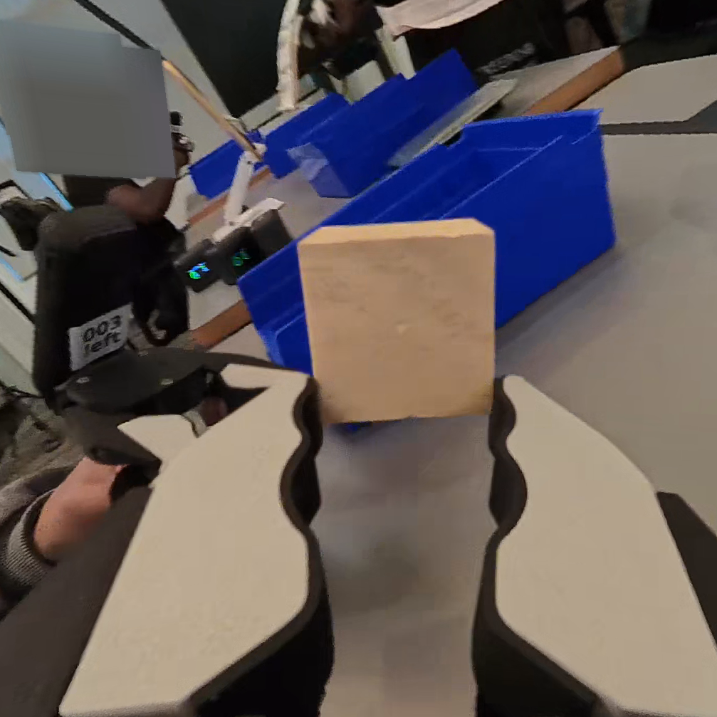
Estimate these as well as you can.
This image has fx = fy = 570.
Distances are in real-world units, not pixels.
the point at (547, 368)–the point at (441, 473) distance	104mm
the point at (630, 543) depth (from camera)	77mm
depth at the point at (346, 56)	3750mm
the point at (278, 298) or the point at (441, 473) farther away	the point at (278, 298)
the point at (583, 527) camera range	80mm
